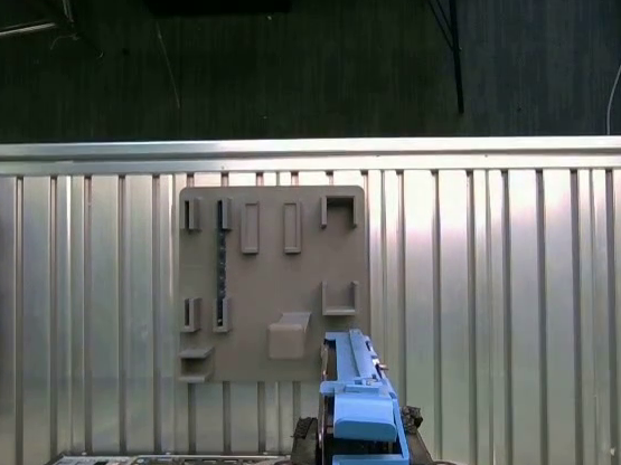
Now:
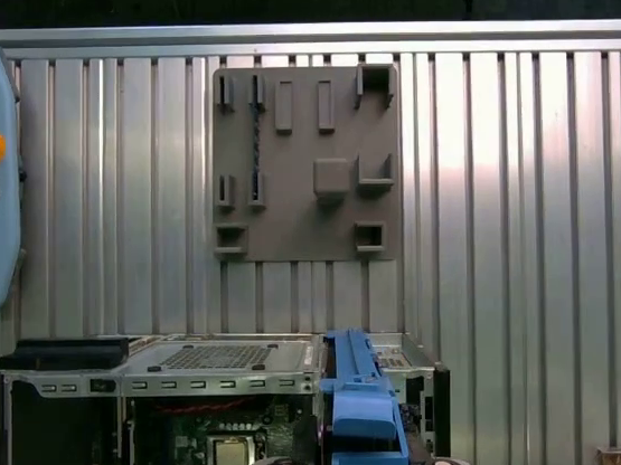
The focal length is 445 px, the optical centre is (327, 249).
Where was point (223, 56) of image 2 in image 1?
[190, 173]
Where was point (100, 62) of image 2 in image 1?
[67, 177]
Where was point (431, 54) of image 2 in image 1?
[399, 171]
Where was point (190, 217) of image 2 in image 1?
[157, 335]
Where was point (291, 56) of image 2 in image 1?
[258, 173]
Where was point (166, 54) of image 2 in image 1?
[133, 170]
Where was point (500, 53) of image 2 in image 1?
[469, 170]
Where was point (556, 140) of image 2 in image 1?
[524, 260]
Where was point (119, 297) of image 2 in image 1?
[86, 414]
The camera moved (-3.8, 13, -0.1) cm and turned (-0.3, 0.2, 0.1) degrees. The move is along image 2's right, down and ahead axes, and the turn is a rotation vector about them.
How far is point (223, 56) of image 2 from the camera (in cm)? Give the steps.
Same point in image 1: (190, 173)
Lens distortion: small
With the camera's turn undone = (190, 173) rotated by (0.3, -0.2, -0.1) degrees = (188, 171)
Disparity in y = 171 - 56 = 115 px
Pixels from centre = 171 - 249 = -78 px
Depth = (focal length × move down - pixels from centre × move ahead) / disparity = (445 × 13 - (-78) × (-0.1)) / 115 = (5785 - 7.8) / 115 = 5777.2 / 115 = 50.2 cm
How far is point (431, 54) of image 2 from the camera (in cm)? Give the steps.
Same point in image 1: (399, 171)
Lens distortion: small
With the camera's turn undone = (399, 171) rotated by (0.3, -0.2, -0.1) degrees = (397, 169)
Disparity in y = 169 - 54 = 115 px
Pixels from centre = 169 - 249 = -80 px
Depth = (focal length × move down - pixels from centre × move ahead) / disparity = (445 × 13 - (-80) × (-0.1)) / 115 = (5785 - 8) / 115 = 5777 / 115 = 50.2 cm
